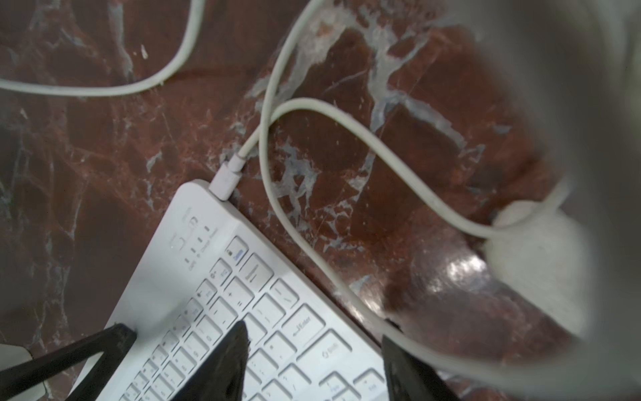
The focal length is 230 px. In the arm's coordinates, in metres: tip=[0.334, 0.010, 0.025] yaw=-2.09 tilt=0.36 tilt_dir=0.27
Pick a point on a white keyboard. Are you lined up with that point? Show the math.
White keyboard: pixel (212, 276)
Going straight down, the gripper lands at: (322, 307)
Error right in the image ≈ -0.061 m
Error up in the image ≈ 0.006 m
Image right, in the arm's axes = (cos(yaw), sin(yaw)) = (cos(-2.09), sin(-2.09)) = (-0.496, -0.868)
Image up, in the arm's axes = (-sin(yaw), cos(yaw)) = (0.868, -0.496)
Move = error right × image right + error up × image up = -0.061 × (-0.496, -0.868) + 0.006 × (0.868, -0.496) = (0.035, 0.050) m
New position = tip + move = (0.334, 0.010) + (0.035, 0.050) = (0.369, 0.060) m
Distance to move = √(0.035² + 0.050²) = 0.061 m
Lined up (within 0.02 m)? 0.061 ≥ 0.02, so no
